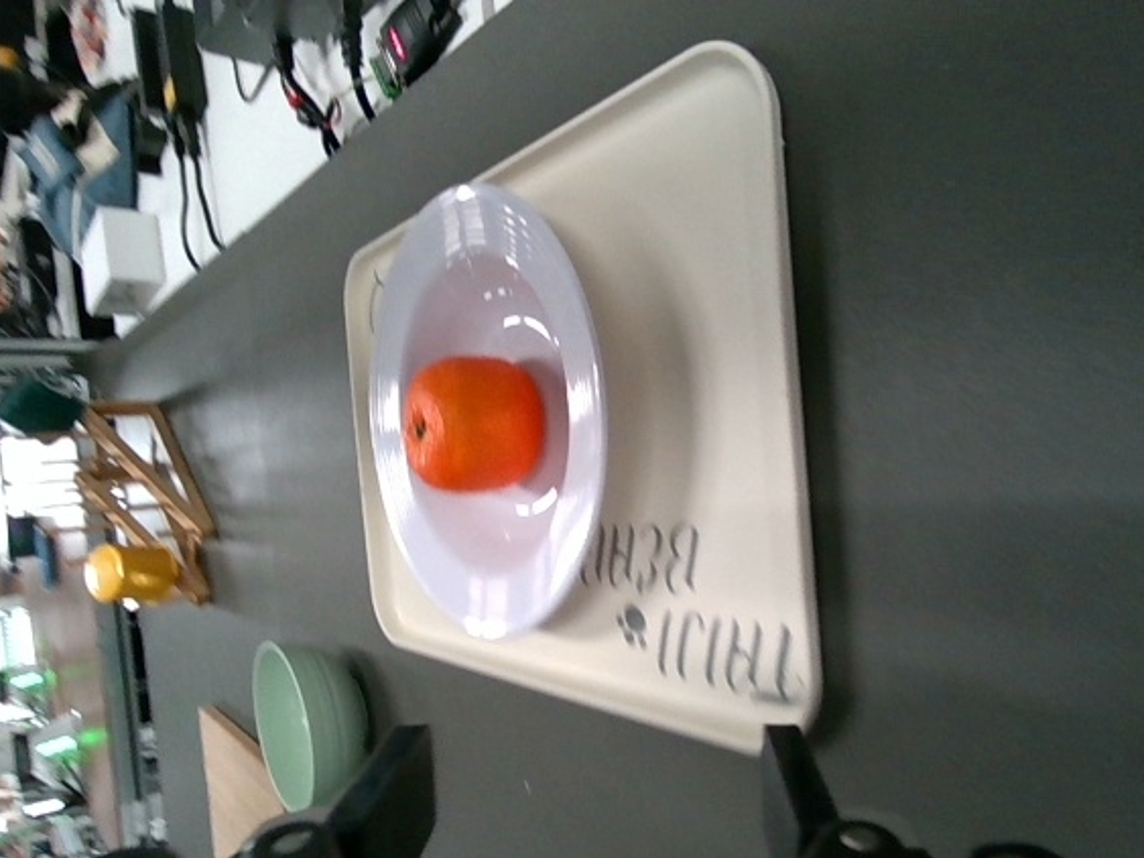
From what you can see, is the orange at (474, 411) narrow enough to fit between fingers opened to 9 cm?
Answer:
yes
Ignoring left and right, is the plate at (484, 283) up or down from the green bowl at (311, 716) in the picture?
Answer:
up
If the robot picked up the green bowl at (311, 716), would it need to carry it left or right to reach the plate at (484, 283)?
Answer:
right
Tell me whether the green bowl at (311, 716) needs to go down or up in the image to reach the orange at (474, 411).
Answer:
up
Along the camera's depth axis, is the green bowl at (311, 716) closer or farther than the orange at (474, 411)?
Answer:
farther
